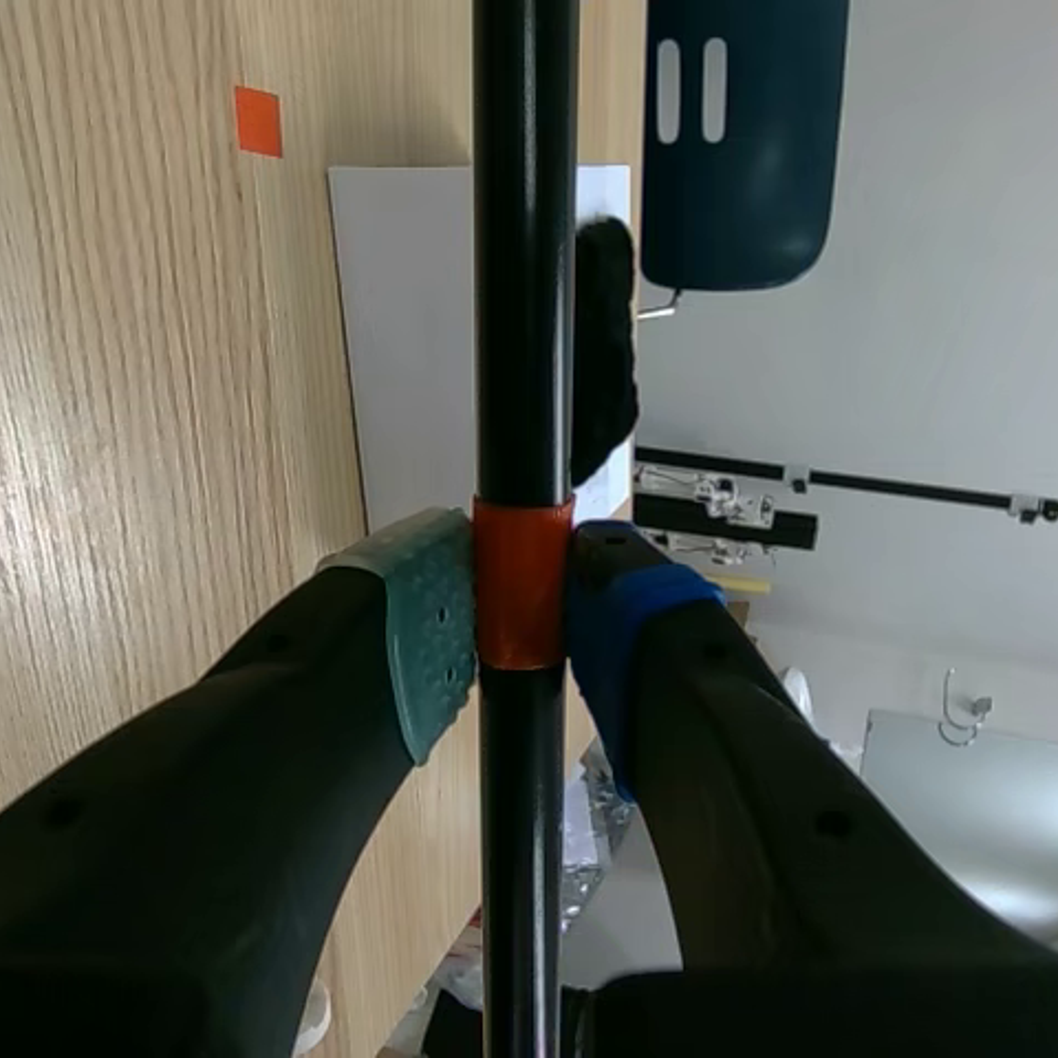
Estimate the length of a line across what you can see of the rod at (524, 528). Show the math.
Actual size ≈ 1.3 cm
Endpoints: (472, 528), (569, 528)
Size in the image = 569 - 472 = 97 px
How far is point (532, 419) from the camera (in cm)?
11.1
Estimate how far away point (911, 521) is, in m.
1.997
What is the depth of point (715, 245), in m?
1.046
